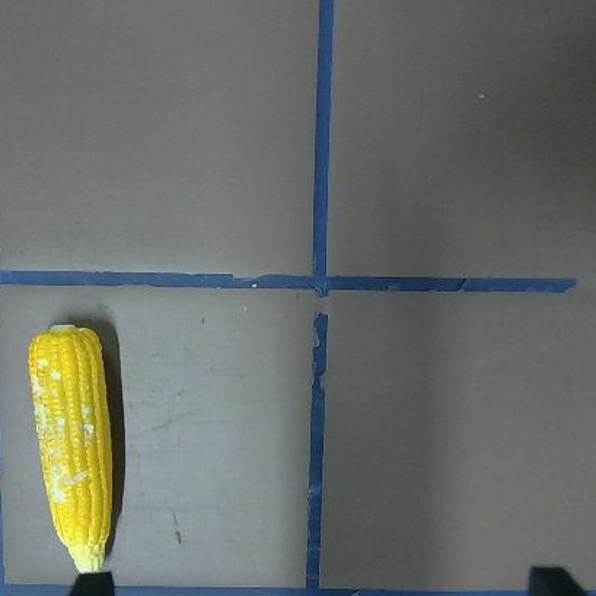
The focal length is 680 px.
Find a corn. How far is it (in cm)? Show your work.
Position in the image: (66, 363)
Edges: (39, 452), (112, 444)
Size in pixels = sqrt((112 - 39)**2 + (452 - 444)**2) = 73 px
Real size ~ 4.8 cm
Distance = focal length * real size / size in pixels = 680 * 4.8 / 73 = 44.7 cm
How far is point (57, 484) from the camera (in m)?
0.461
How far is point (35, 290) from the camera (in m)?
0.486
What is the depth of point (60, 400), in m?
0.451
